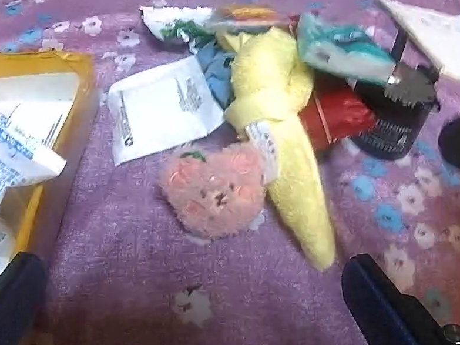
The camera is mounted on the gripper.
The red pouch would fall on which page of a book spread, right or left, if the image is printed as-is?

Right.

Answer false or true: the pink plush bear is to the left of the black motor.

True.

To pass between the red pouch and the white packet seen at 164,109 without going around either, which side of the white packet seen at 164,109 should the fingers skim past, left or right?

Right.

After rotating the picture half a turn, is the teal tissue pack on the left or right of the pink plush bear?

Left.

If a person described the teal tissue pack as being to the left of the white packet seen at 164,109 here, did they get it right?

No.

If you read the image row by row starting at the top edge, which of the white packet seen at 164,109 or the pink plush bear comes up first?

The white packet.

